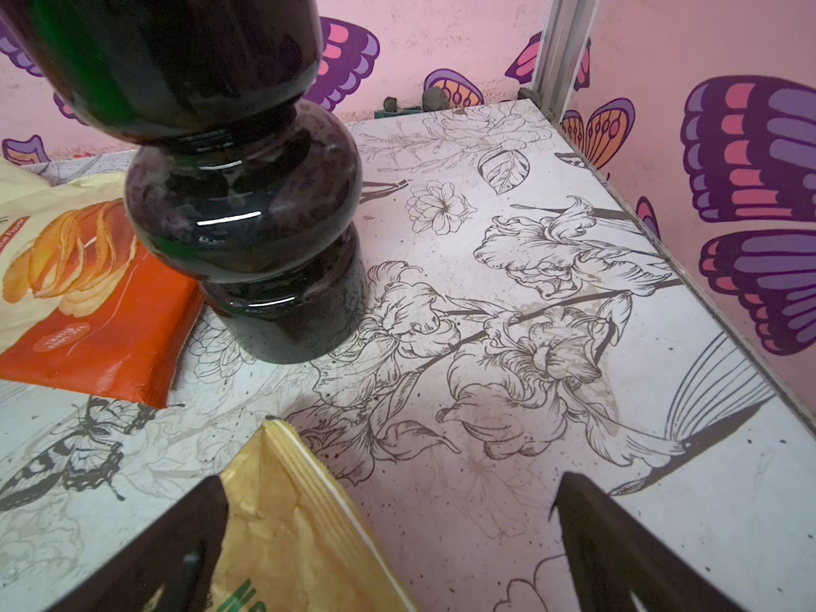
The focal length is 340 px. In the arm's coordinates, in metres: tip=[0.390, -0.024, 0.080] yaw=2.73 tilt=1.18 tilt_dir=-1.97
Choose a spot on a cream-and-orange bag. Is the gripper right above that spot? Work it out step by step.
Cream-and-orange bag: pixel (47, 302)
Spot straight below the gripper: (401, 541)
Gap right in the picture ≈ -0.231 m
Gap up in the picture ≈ 0.121 m
Picture right, in the arm's axes = (cos(yaw), sin(yaw)) = (cos(2.73), sin(2.73)) = (-0.916, 0.400)
Picture up, in the arm's axes = (-sin(yaw), cos(yaw)) = (-0.400, -0.916)
Move = gap right · picture right + gap up · picture up = -0.231 · (-0.916, 0.400) + 0.121 · (-0.400, -0.916) = (0.163, -0.203) m
Target = tip + move = (0.390, -0.024) + (0.163, -0.203) = (0.553, -0.227) m
Distance to move = √(0.163² + (-0.203)²) = 0.260 m
Lined up (within 0.02 m)? 0.260 ≥ 0.02, so no
